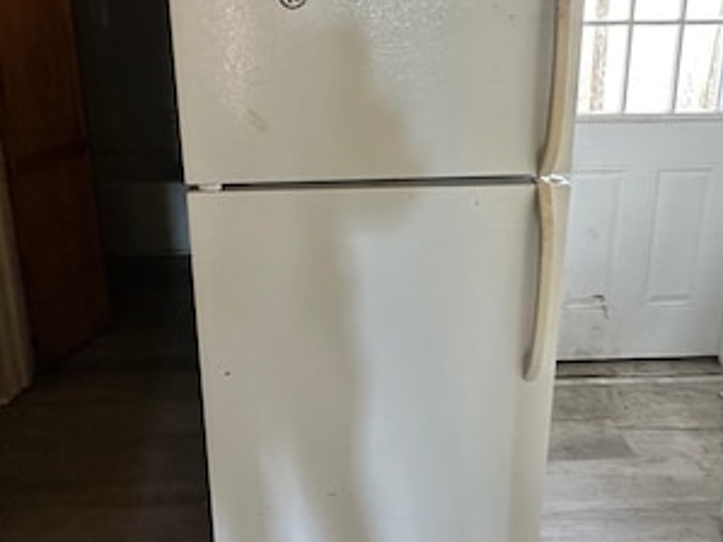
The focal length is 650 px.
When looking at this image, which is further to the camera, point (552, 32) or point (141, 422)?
point (141, 422)

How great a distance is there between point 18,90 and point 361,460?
169 cm

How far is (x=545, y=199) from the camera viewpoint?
1.32 m

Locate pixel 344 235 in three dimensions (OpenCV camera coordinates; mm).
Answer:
(-36, -83, 1348)

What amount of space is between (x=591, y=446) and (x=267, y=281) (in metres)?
1.36

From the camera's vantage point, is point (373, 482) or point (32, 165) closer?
point (373, 482)

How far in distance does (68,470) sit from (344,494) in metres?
1.02

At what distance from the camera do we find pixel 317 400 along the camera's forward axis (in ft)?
4.93

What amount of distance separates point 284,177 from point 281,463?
2.18 ft

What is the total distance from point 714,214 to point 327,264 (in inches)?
66.2

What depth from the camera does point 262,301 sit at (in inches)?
54.8

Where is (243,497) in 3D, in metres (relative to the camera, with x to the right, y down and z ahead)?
(-0.27, 0.49, 1.60)

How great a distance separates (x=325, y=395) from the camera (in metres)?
1.50

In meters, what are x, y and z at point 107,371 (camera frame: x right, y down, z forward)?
(-0.98, 0.36, 2.60)

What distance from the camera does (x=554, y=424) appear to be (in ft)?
7.62

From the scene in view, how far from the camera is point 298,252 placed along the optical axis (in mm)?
1358

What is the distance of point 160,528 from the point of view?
6.36ft

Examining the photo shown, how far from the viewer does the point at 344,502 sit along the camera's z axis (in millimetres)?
1622

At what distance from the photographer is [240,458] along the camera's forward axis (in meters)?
1.55

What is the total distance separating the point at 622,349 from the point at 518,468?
1183 millimetres

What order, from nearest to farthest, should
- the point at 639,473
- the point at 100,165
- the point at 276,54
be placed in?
the point at 276,54 → the point at 639,473 → the point at 100,165

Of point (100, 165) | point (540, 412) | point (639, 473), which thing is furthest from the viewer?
point (100, 165)

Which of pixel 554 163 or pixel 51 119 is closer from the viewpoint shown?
pixel 554 163
